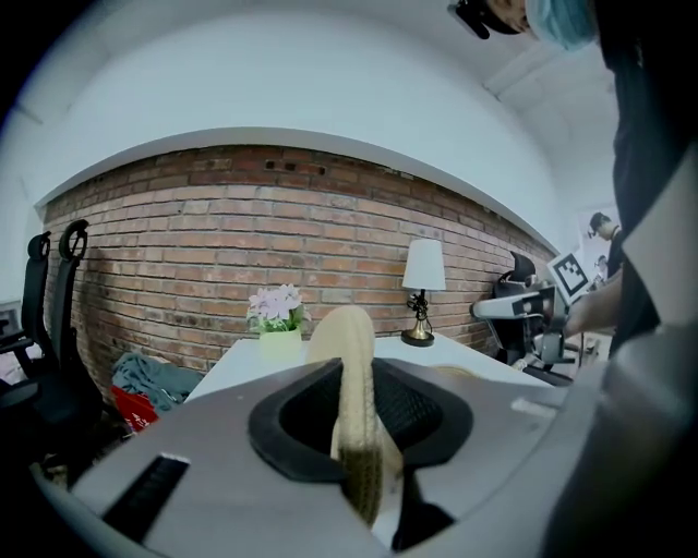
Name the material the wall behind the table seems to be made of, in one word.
Brick
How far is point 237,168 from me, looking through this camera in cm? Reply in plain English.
Maybe 47.6 cm.
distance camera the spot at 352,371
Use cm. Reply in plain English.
10.0 cm from the camera.
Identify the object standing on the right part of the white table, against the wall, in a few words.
A table lamp
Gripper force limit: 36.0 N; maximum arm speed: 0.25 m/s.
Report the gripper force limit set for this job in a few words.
36.0 N
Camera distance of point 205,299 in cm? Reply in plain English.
It's about 47.4 cm away.
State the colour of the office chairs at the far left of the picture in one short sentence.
The office chairs are black.
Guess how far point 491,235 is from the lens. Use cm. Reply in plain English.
About 84.2 cm.
